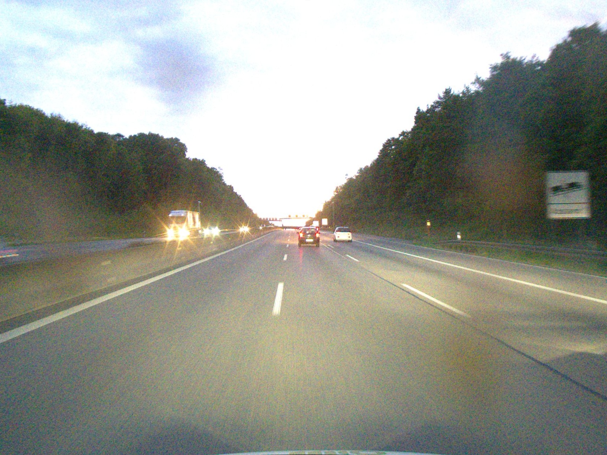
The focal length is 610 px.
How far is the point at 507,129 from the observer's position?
65978 mm

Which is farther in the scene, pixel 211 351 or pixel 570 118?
pixel 570 118

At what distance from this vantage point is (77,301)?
12.3 meters

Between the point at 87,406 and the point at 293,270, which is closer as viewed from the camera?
the point at 87,406

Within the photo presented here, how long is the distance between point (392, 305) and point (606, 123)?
3257cm

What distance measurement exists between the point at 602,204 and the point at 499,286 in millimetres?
36254

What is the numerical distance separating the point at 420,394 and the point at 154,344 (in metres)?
3.79

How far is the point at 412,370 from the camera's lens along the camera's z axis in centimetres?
664

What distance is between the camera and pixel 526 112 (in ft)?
177

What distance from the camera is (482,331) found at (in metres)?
9.31

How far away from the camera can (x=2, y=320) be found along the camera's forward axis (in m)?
9.50

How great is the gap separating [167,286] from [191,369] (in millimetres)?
9316

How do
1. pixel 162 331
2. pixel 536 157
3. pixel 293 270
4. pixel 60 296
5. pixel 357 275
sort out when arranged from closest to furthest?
1. pixel 162 331
2. pixel 60 296
3. pixel 357 275
4. pixel 293 270
5. pixel 536 157

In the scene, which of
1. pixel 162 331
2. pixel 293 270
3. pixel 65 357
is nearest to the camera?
pixel 65 357

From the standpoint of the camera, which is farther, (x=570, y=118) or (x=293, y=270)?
(x=570, y=118)

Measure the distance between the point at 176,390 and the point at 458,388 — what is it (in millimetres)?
2725

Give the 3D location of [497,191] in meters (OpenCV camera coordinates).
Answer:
(21.34, -3.77, 67.24)

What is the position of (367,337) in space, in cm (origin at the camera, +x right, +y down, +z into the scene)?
(90, 149, 869)

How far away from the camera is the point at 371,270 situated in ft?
72.6

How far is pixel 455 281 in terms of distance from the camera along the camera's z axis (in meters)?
18.2

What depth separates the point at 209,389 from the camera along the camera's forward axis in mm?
5781

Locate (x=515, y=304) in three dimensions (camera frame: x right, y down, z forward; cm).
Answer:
(438, 152, 1269)

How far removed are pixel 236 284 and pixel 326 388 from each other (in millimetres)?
10522
